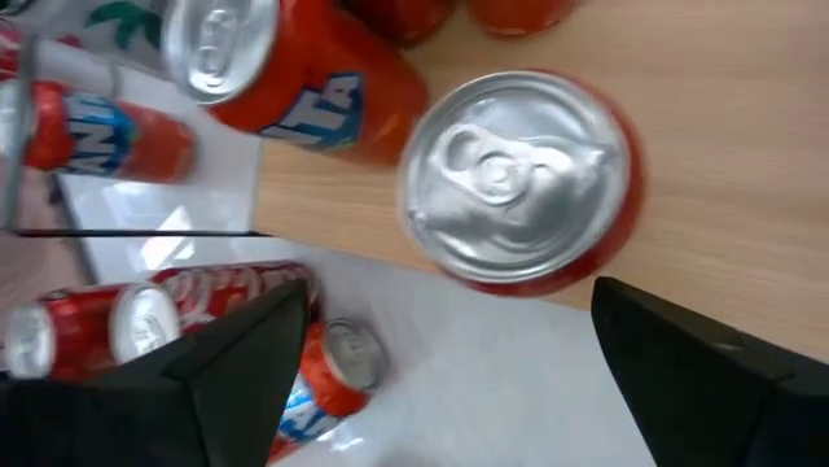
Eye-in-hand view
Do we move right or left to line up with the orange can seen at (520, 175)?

Right, no doubt.

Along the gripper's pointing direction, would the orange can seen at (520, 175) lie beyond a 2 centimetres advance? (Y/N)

N

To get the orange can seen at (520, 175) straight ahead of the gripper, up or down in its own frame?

Go up.

